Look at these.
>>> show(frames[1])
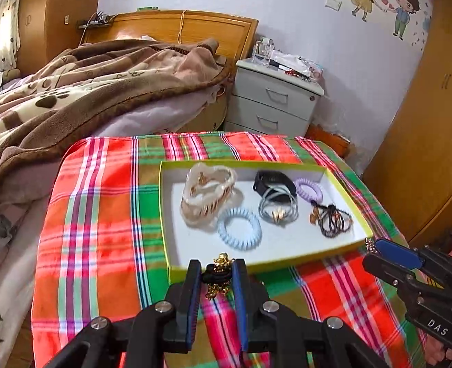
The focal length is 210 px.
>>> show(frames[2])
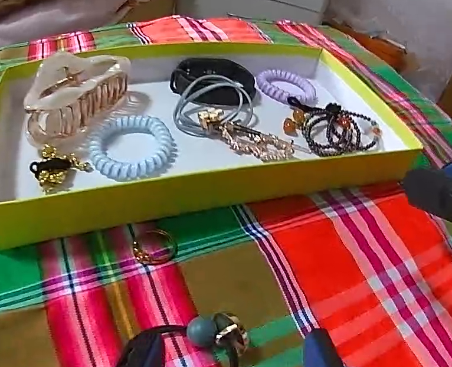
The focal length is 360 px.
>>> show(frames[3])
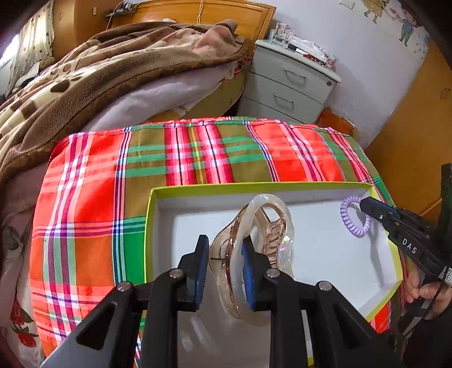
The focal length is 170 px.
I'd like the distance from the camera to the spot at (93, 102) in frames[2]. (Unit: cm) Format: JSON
{"value_cm": 22.2}
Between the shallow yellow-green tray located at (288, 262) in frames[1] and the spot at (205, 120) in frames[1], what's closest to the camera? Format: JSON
{"value": "shallow yellow-green tray located at (288, 262) in frames[1]"}
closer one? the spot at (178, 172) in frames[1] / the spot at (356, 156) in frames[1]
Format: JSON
{"value": "spot at (178, 172) in frames[1]"}
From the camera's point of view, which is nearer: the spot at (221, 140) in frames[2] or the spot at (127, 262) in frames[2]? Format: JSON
{"value": "spot at (127, 262) in frames[2]"}
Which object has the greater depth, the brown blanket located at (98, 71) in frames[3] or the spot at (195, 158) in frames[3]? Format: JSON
{"value": "brown blanket located at (98, 71) in frames[3]"}
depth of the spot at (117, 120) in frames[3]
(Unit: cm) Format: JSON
{"value_cm": 27.1}
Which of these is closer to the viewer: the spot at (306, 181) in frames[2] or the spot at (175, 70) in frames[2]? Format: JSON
{"value": "spot at (306, 181) in frames[2]"}
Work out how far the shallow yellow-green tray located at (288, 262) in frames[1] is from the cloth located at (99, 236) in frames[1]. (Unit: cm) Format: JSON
{"value_cm": 20.5}
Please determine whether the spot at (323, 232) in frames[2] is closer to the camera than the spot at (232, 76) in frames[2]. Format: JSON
{"value": true}
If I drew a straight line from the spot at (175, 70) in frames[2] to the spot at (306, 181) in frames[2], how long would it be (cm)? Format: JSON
{"value_cm": 13.4}
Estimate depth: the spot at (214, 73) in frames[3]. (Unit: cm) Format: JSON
{"value_cm": 45.4}
